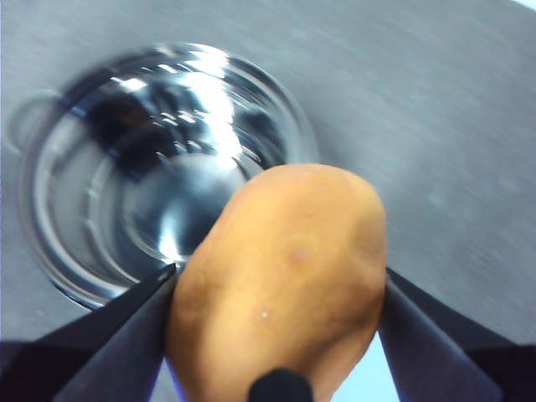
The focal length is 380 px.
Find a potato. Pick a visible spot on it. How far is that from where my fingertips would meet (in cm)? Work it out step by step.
Where the fingertips would meet: at (274, 272), depth ≈ 13.4 cm
Potato: at (281, 288), depth ≈ 9.7 cm
Ahead = object depth − fingertip depth = 9.7 − 13.4 = -3.7 cm
Right of the fingertips ≈ 0.2 cm
Down from the fingertips ≈ -0.3 cm
Distance = √(ahead² + right² + down²) = √((-3.7)² + 0.2² + (-0.3)²) = 3.7 cm
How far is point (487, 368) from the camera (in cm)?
8.6
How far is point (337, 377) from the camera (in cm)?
10.2
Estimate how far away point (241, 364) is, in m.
0.093
